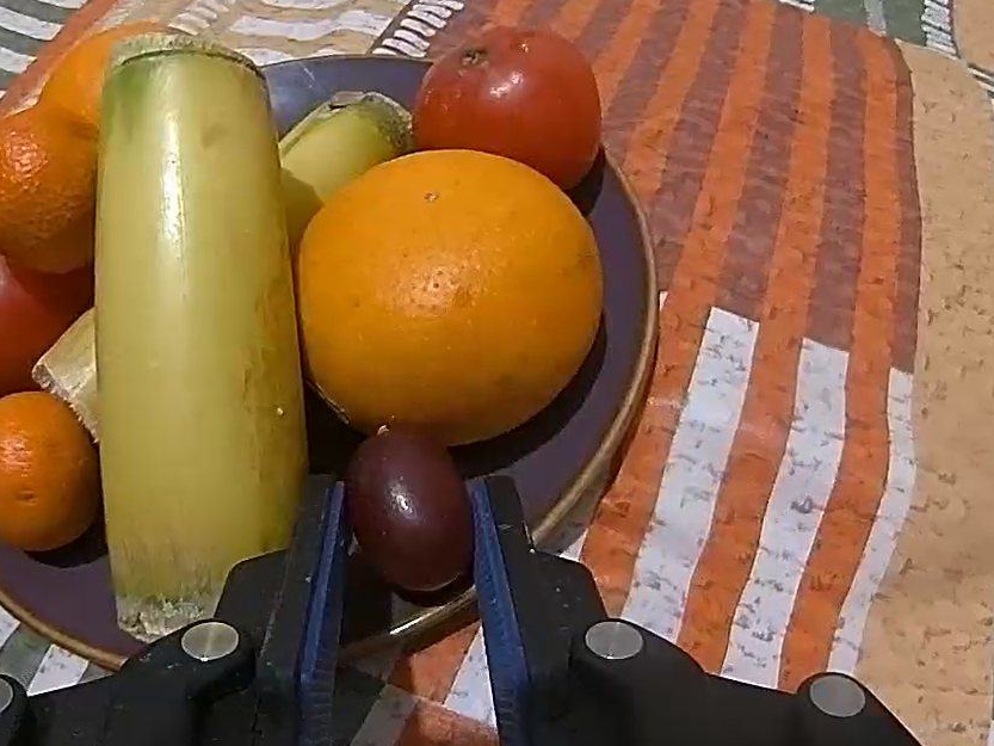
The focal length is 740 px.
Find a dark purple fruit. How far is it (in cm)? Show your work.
Position in the image: (412, 505)
Edge pixels: (398, 426), (422, 601)
Size in the image = √((422 − 398)² + (601 − 426)²) = 177 px
Actual size ≈ 3.0 cm
Distance from the camera = focal length × actual size / size in the image = 740 × 3.0 / 177 = 12.5 cm
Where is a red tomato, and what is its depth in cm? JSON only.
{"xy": [513, 99], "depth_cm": 16.2}
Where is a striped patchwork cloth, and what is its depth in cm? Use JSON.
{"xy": [901, 248], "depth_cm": 16.8}
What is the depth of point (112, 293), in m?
0.12
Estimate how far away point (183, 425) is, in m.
0.12
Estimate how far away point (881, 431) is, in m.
0.14
